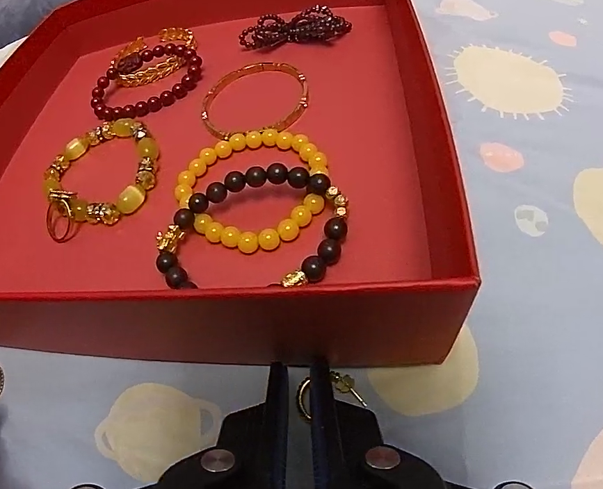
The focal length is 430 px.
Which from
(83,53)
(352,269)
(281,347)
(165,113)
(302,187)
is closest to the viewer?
(281,347)

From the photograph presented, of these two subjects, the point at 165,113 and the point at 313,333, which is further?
the point at 165,113

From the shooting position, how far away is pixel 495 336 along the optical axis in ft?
0.408

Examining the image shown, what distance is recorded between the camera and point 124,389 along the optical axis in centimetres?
13.2

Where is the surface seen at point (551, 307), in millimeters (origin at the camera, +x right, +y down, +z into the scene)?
(83, 20, 126)

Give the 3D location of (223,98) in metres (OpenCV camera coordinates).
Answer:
(-0.041, -0.077, 0.215)

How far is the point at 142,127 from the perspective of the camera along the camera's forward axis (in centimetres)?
20.2

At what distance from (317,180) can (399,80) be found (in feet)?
0.290

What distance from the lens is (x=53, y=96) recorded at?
25.9cm

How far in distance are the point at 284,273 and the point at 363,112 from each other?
0.296 feet

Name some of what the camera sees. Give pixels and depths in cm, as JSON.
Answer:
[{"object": "red tray", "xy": [173, 325], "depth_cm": 10.6}]

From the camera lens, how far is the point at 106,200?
0.186 metres

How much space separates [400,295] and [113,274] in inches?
4.78

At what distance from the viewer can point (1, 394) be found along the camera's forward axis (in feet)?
0.450

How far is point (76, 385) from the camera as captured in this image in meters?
0.136

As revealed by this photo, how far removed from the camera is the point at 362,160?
0.174m

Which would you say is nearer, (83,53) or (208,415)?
(208,415)

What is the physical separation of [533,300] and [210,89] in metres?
0.183
